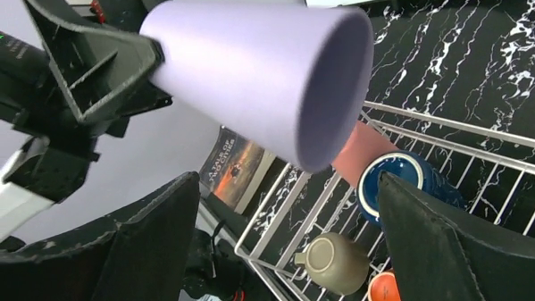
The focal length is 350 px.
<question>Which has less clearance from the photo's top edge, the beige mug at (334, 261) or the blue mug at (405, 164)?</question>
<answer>the blue mug</answer>
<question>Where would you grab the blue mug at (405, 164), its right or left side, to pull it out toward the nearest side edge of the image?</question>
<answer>right</answer>
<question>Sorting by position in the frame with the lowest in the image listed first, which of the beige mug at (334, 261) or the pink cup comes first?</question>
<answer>the beige mug</answer>
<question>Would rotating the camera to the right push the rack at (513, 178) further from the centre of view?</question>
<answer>no</answer>
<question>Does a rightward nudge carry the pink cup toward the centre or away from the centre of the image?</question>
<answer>away from the centre</answer>
